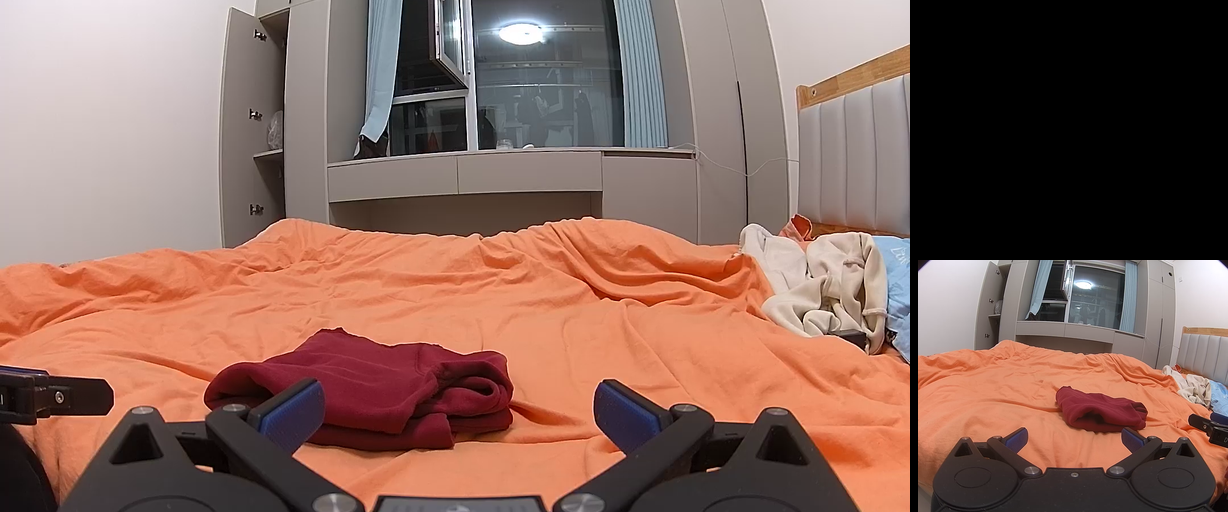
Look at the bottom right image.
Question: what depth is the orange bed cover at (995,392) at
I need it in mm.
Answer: 508

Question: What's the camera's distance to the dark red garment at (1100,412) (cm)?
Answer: 29.8

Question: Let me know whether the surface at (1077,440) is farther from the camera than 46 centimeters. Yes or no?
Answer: No.

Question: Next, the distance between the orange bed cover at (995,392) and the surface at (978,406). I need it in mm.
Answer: 304

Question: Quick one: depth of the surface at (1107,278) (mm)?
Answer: 2175

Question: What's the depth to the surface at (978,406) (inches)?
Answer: 9.2

